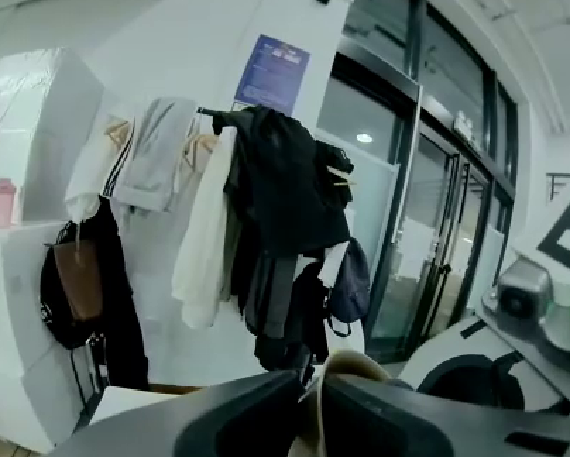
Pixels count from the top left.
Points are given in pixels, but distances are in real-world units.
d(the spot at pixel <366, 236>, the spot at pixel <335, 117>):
0.98m
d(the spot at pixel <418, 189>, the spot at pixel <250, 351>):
1.96m
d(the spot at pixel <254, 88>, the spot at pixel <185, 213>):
0.71m
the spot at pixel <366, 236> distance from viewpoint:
1.66m
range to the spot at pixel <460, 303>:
2.08m
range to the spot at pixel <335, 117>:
1.61m
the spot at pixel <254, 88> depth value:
1.03m
